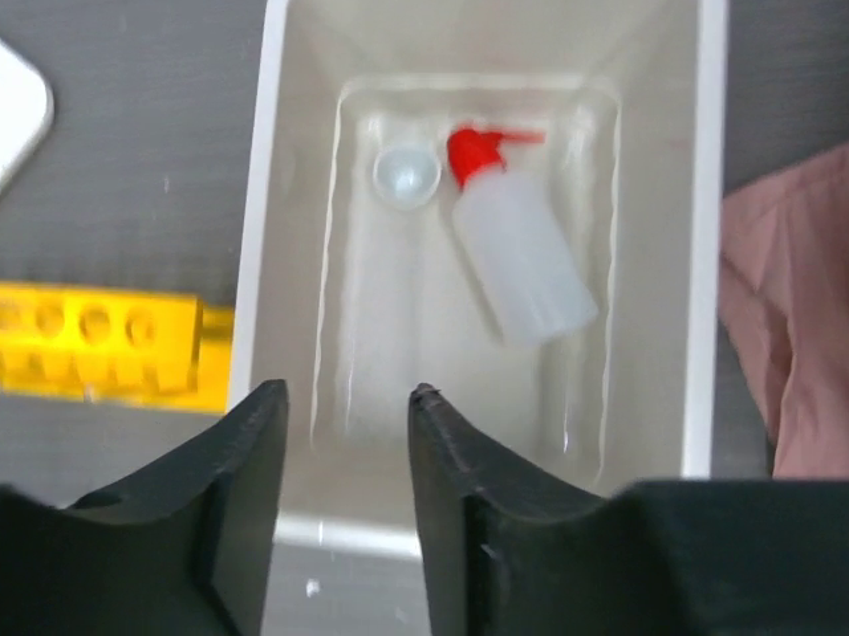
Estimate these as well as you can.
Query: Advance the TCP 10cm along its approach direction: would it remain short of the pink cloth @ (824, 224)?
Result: yep
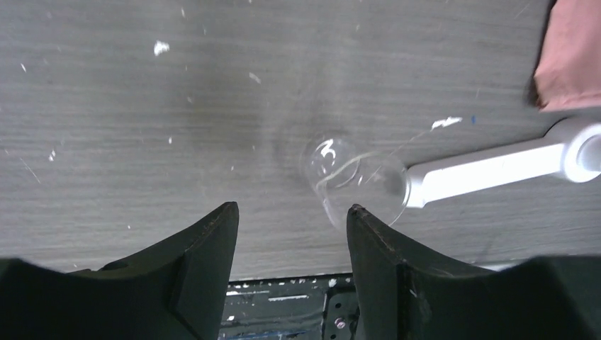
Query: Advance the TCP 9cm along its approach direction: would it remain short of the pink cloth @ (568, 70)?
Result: yep
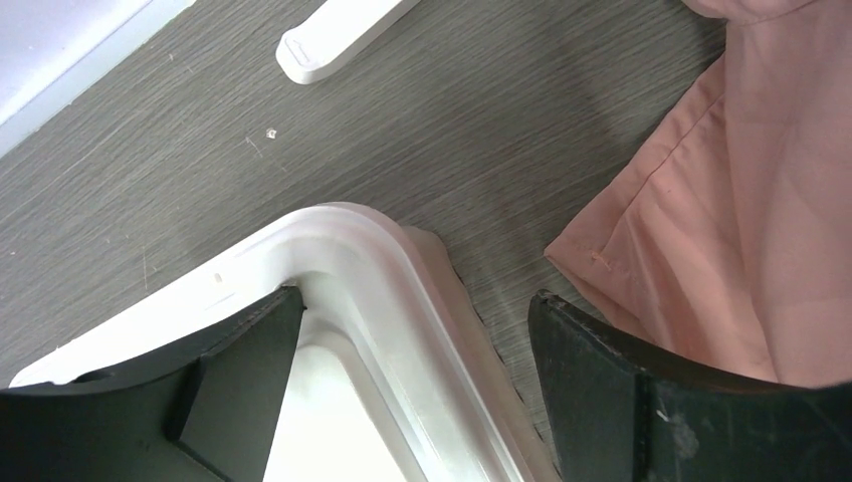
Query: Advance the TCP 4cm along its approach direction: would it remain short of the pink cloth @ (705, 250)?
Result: yep
